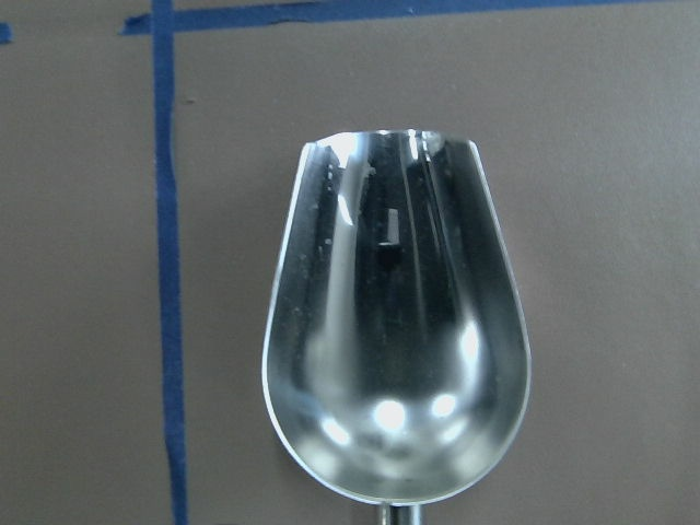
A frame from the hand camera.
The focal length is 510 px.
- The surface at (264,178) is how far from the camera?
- 9.1 inches
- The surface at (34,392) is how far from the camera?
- 9.3 inches
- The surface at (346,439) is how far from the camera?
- 8.4 inches
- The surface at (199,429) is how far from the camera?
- 9.2 inches
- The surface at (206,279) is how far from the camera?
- 9.2 inches
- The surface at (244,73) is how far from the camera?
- 9.1 inches
